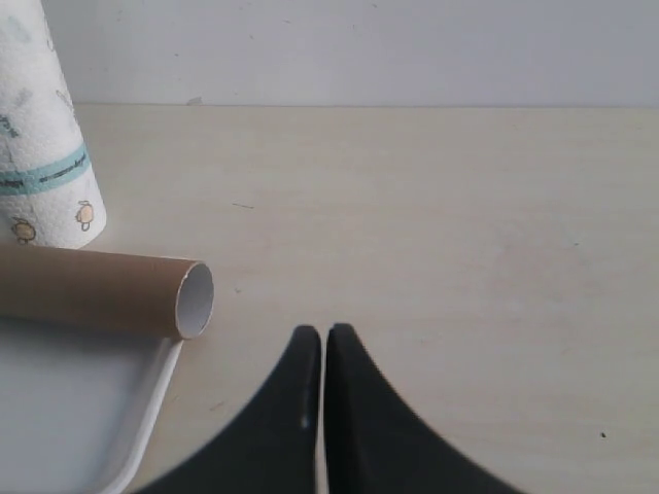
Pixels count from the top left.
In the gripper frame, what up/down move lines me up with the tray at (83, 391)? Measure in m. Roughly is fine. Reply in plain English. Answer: The gripper's vertical error to the tray at (83, 391), expressed in its own frame, is 0.13 m down.
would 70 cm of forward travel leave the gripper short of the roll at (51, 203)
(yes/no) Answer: no
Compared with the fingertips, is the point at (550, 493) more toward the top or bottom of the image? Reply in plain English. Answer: The point at (550, 493) is closer to the bottom edge than the fingertips.
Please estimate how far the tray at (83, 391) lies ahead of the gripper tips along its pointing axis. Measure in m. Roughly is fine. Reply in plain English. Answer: Moving straight along its axis, the tool tip reaches the level of the tray at (83, 391) after 0.16 m.
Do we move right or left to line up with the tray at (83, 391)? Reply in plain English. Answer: From the hand's current position, the tray at (83, 391) is to the left.
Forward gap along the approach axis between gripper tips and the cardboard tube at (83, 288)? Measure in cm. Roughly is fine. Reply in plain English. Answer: In the pointing direction, the distance still to close between the jaws and the cardboard tube at (83, 288) is 18 cm.
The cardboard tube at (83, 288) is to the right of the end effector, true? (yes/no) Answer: no
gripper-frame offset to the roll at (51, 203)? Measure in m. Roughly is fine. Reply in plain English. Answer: The fingertips will meet the roll at (51, 203) after a gripper-frame move of 0.21 m left, 0.05 m down and 0.28 m forward.
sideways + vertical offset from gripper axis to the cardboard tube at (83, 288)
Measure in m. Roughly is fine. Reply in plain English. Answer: To center the cardboard tube at (83, 288) on the tool axis, the gripper moves 0.14 m left and 0.07 m down.
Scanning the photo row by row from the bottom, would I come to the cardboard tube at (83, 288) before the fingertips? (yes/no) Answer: No.
